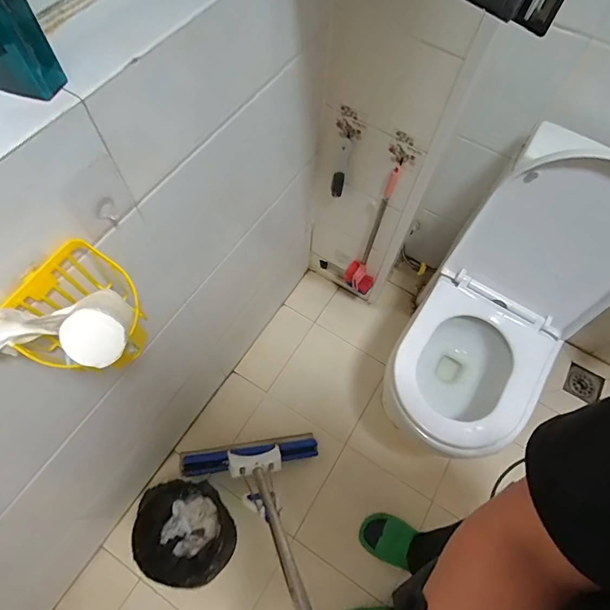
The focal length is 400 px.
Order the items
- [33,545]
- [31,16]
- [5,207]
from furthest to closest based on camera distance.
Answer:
1. [33,545]
2. [5,207]
3. [31,16]

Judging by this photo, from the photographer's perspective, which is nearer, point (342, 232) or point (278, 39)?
point (278, 39)

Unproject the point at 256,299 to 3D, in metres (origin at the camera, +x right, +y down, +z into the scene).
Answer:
(-0.164, -0.017, 1.347)

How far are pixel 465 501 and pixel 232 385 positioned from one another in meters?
0.801

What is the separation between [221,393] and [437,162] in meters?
0.983

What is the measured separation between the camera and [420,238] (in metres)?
1.491

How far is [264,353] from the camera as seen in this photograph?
1.387 meters

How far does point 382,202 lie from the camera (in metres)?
1.013

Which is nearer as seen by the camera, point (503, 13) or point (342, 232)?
point (503, 13)

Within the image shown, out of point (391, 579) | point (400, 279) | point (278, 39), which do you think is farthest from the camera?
point (400, 279)

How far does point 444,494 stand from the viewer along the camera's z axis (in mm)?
1200

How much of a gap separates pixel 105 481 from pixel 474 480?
108.2cm

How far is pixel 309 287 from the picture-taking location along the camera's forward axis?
1.496 meters

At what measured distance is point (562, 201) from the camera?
32.35 inches

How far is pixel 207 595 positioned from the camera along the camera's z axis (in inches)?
41.78

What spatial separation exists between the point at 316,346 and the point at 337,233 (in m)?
0.416

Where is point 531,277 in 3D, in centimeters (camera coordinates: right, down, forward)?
(56.0, -6.9, 98.5)

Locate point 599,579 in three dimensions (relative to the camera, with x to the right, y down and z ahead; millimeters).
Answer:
(187, 175, 254)

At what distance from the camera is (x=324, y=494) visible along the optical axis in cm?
120.2

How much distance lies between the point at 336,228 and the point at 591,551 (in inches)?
42.24

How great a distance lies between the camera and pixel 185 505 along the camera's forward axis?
1.098m

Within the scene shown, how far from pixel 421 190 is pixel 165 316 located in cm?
88.0

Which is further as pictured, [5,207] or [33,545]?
[33,545]
